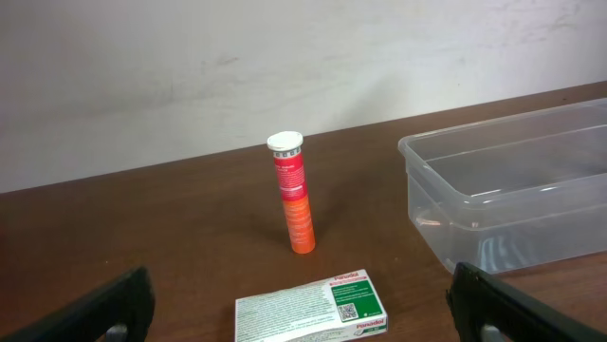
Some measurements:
Need depth of pixel (212, 289) from the camera.
Approximately 32.4 cm
Straight-line distance, pixel (437, 88) to pixel (212, 289)?
Approximately 56.8 cm
What depth does the camera see pixel (437, 88) at?
Approximately 63.5 cm
Relative to the camera, is pixel (66, 269) nearer than pixel (70, 181)?
Yes
Find the real distance, not the image one, between pixel (138, 323) and pixel (113, 231).
Approximately 42.4 cm
Could you tell me how far apart pixel (363, 256) and pixel (70, 181) really are?
Approximately 60.3 cm
